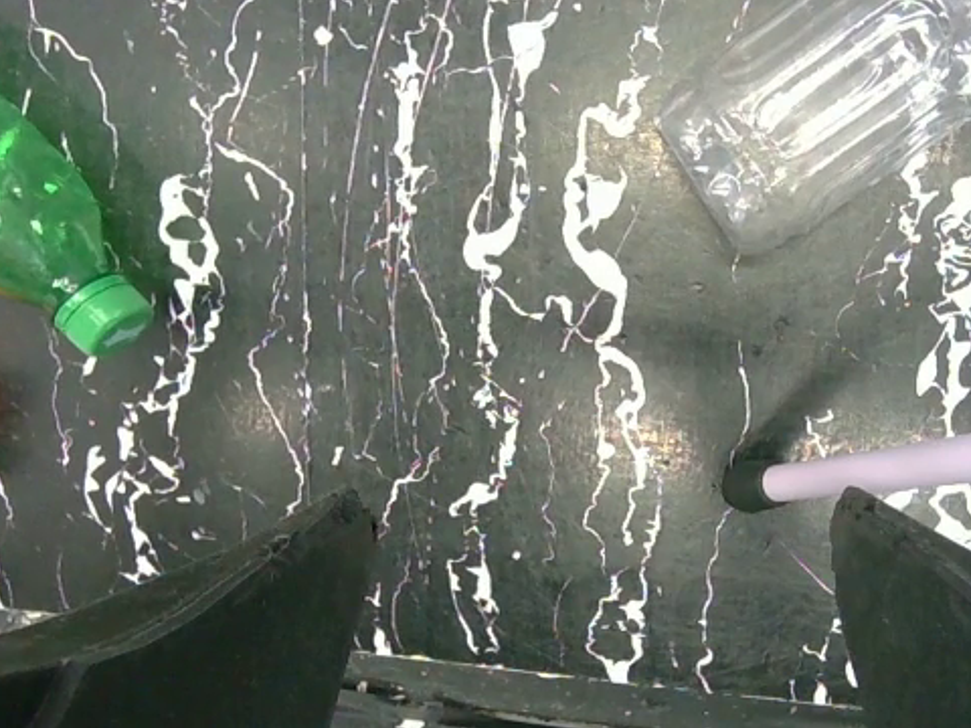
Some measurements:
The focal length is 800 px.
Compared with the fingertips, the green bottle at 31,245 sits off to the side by 20.8 centimeters left.
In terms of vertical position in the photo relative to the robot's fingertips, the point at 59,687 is further down.
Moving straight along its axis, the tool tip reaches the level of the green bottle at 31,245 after 14.7 centimeters.
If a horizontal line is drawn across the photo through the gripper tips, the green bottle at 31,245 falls above it.
